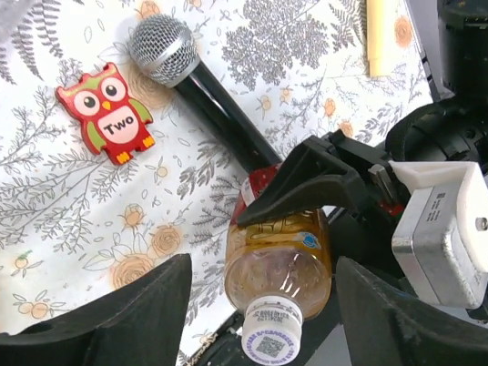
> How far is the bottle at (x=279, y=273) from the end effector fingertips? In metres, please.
0.057 metres
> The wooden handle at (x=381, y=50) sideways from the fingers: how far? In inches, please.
right 5.6 inches
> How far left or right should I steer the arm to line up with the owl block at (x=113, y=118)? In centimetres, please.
left 12.0 centimetres
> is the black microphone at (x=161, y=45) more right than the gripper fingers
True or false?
false
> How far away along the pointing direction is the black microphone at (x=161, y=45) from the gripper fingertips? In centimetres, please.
18.8 centimetres
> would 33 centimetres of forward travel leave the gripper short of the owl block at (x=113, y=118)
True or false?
false
